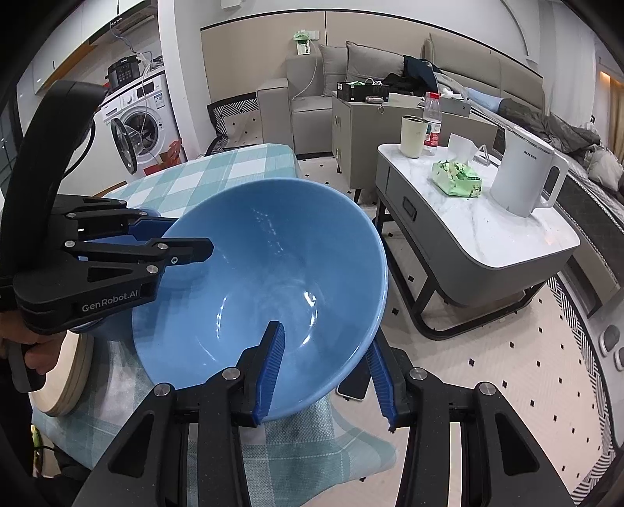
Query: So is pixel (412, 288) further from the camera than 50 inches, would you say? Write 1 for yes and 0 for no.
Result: 0
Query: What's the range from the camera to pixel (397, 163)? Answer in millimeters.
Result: 645
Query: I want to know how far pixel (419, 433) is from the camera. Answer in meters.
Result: 0.051
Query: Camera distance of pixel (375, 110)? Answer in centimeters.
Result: 71.6
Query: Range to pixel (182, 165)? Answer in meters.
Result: 0.531
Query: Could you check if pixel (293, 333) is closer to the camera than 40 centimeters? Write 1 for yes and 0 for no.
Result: 1
